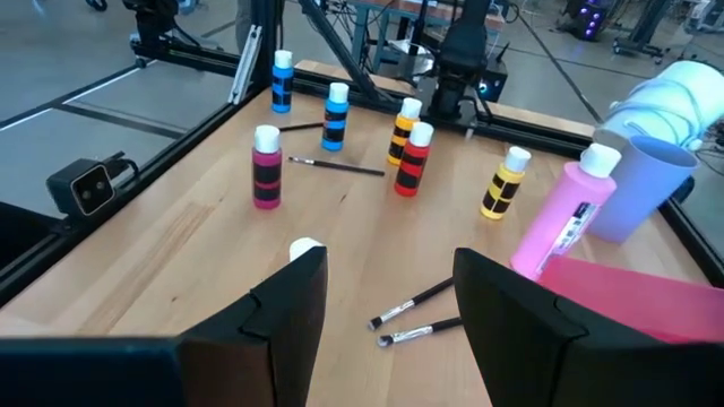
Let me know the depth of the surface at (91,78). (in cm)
242.0
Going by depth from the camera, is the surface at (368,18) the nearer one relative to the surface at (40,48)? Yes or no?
yes
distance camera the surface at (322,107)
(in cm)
69.0
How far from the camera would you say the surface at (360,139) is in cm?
61.7
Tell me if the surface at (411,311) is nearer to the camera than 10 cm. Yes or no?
no
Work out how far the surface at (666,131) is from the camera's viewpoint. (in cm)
51.9
